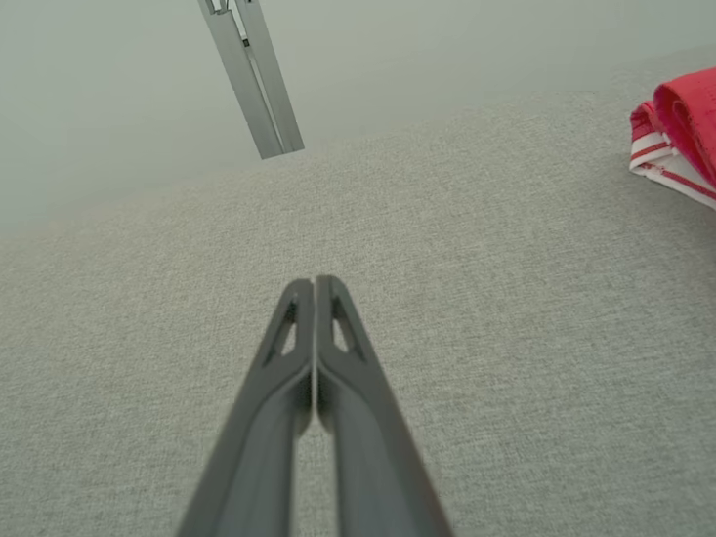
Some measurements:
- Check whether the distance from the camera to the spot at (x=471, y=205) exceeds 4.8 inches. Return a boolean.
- true
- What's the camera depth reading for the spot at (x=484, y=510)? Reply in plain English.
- From the lens, the spot at (x=484, y=510) is about 7.0 inches away.
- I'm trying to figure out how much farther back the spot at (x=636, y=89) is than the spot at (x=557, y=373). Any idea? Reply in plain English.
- Taking the spot at (x=557, y=373) as the reference, the spot at (x=636, y=89) is farther away by 7.2 inches.
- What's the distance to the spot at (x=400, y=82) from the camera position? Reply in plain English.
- The distance from the camera to the spot at (x=400, y=82) is 27.9 inches.
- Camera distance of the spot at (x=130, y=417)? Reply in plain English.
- The distance from the camera to the spot at (x=130, y=417) comes out to 9.3 inches.
